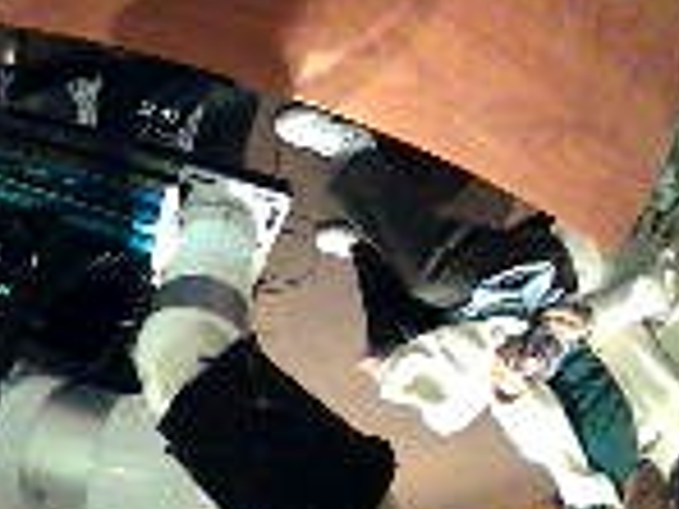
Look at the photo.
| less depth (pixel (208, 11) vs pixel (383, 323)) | pixel (208, 11) |
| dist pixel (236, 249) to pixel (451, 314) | 0.521 m |
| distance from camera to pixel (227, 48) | 0.247 m |
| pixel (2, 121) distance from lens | 0.257 m |
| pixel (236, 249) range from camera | 0.348 m |
